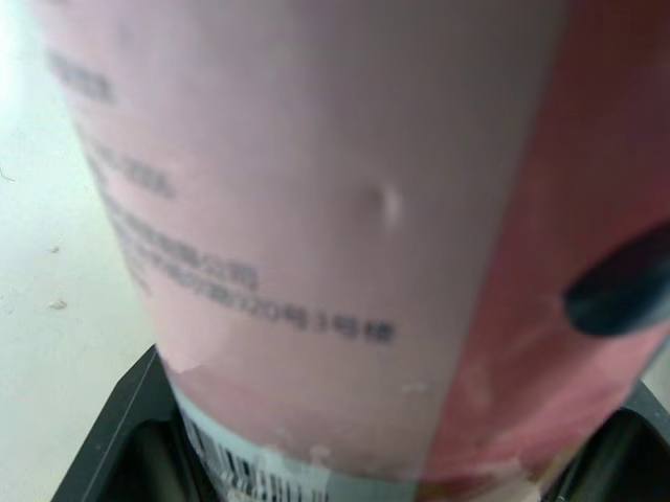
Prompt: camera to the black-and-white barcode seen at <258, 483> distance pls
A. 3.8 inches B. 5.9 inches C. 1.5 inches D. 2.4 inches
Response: D. 2.4 inches

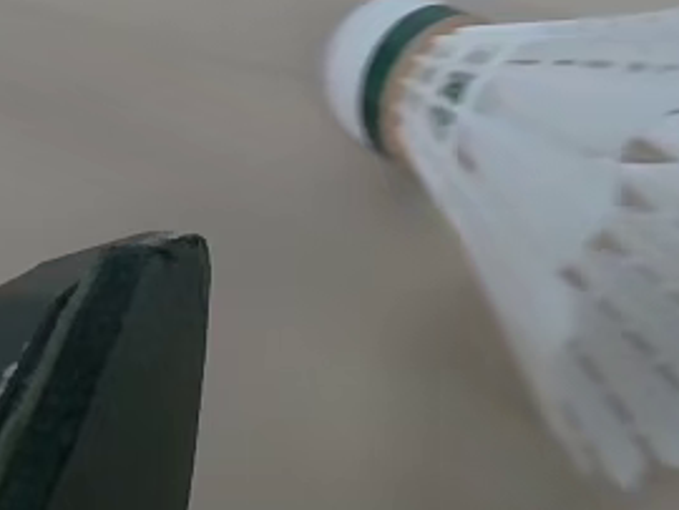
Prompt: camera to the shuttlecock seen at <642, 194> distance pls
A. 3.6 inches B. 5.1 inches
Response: B. 5.1 inches

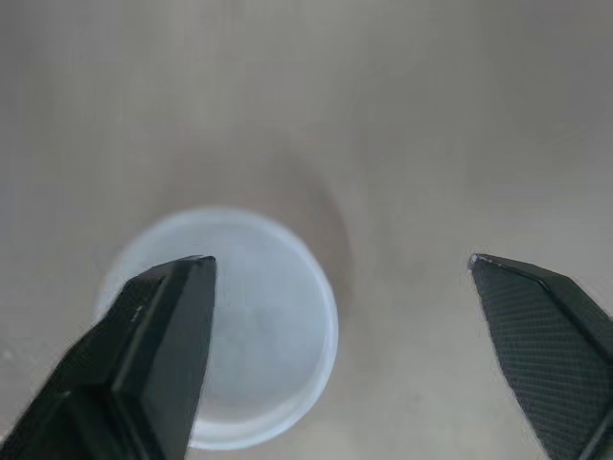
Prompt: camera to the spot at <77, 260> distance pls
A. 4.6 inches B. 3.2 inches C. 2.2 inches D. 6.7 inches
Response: A. 4.6 inches

